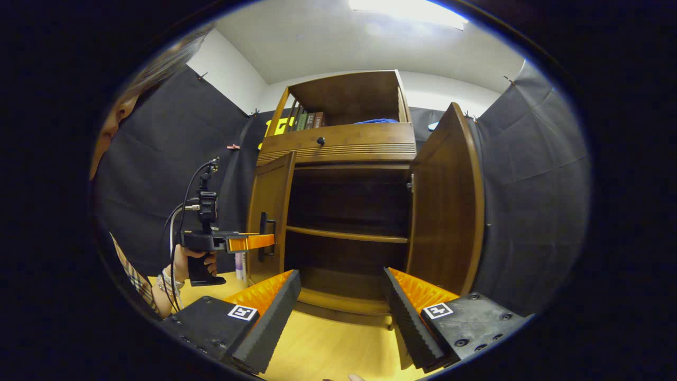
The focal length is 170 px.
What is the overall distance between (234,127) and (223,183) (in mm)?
539

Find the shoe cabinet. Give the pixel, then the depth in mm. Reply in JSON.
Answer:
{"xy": [344, 153], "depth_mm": 481}

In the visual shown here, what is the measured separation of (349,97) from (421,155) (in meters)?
0.693

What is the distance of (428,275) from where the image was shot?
0.731ft

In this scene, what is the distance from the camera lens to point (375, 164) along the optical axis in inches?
17.88

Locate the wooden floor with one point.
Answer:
(328, 348)

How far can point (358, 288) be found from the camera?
57.6 cm

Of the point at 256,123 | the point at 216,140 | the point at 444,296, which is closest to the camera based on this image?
the point at 444,296

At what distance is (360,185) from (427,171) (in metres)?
0.468

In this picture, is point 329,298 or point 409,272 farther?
point 329,298

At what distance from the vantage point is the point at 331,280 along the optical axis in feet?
2.151

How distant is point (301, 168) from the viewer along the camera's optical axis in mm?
532

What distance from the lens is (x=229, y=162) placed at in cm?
105.9

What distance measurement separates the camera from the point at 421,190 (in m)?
0.332

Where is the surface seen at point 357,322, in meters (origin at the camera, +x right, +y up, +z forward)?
(0.059, -0.476, 0.403)

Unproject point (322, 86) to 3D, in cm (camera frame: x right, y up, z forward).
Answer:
(-8.6, 64.1, 71.4)

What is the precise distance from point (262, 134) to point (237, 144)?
0.728 ft

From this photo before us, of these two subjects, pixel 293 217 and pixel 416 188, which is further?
pixel 293 217

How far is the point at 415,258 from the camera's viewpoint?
12.50 inches
